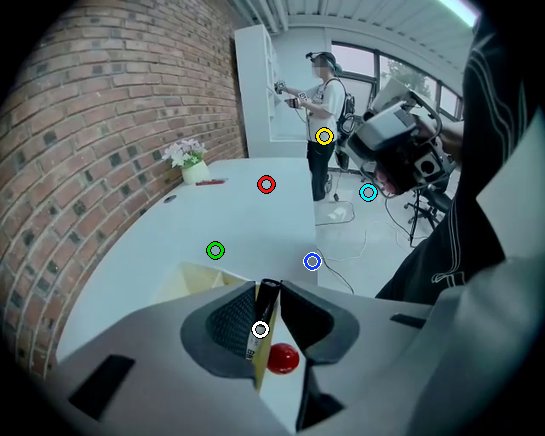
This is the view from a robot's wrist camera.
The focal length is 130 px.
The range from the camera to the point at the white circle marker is ten centimetres.
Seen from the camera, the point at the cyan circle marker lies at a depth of one hundred seventy-six centimetres.
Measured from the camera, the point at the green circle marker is twenty-four centimetres away.
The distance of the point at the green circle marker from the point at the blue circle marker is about nineteen centimetres.
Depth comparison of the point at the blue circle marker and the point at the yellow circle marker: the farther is the point at the yellow circle marker.
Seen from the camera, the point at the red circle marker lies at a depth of forty-five centimetres.
